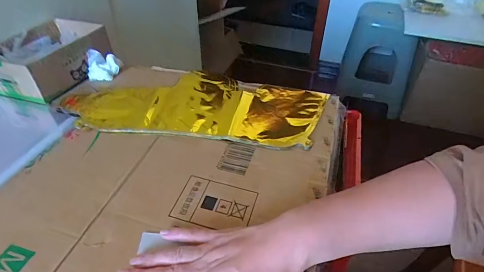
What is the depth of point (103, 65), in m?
0.561
